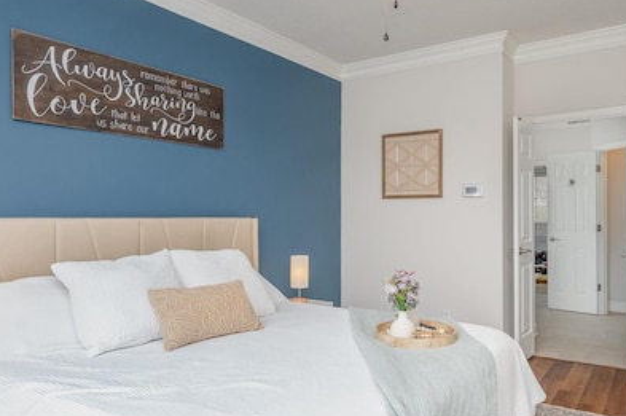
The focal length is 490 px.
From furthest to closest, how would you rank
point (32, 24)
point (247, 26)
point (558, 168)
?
point (558, 168)
point (247, 26)
point (32, 24)

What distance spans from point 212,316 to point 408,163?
110 inches

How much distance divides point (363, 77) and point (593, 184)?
352 cm

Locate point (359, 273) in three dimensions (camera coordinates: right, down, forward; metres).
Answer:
(0.48, 0.68, 4.91)

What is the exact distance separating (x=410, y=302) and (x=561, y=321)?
429 cm

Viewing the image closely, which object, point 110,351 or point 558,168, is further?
point 558,168

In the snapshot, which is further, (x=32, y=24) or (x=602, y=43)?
(x=602, y=43)

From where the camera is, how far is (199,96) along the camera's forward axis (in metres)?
3.58

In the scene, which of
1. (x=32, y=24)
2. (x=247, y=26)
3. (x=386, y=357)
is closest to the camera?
(x=386, y=357)

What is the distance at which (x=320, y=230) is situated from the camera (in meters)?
4.75

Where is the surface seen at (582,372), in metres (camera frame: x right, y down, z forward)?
(2.23, 1.36, 3.80)

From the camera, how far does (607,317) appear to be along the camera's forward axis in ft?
19.0

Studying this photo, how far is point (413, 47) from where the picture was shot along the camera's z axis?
14.6 ft

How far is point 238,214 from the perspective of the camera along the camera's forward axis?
3887mm

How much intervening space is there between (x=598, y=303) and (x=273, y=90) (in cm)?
496

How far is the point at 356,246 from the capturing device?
16.2 ft

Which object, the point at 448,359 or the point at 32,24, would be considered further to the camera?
the point at 32,24

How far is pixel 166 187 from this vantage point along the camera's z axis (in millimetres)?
3377

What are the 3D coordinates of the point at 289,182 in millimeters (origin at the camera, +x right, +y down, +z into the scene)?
(-203, -218, 4385)

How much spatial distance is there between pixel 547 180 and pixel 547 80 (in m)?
2.72

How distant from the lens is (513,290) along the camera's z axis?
4.23m

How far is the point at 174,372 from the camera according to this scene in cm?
190

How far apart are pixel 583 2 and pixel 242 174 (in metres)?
2.81
